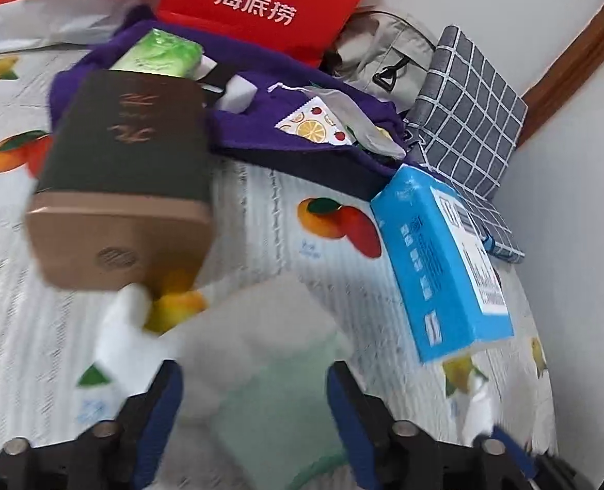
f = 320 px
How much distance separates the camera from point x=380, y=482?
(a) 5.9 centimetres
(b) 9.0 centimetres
(a) 5.9 centimetres
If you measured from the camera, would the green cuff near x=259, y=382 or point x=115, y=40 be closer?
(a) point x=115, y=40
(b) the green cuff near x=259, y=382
(b) the green cuff near x=259, y=382
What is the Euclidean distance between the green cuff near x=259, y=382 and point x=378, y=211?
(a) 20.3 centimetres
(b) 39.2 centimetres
(a) 20.3 centimetres
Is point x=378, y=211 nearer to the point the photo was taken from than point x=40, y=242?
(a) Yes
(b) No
(b) No
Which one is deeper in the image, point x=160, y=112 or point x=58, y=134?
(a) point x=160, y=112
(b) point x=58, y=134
(a) point x=160, y=112
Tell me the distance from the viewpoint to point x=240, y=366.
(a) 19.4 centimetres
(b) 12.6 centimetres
(b) 12.6 centimetres
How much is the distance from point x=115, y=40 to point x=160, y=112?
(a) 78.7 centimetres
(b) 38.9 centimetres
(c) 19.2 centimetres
(c) 19.2 centimetres
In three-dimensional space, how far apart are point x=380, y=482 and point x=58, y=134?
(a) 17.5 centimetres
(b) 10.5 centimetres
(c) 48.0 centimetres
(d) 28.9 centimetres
(a) 17.5 centimetres
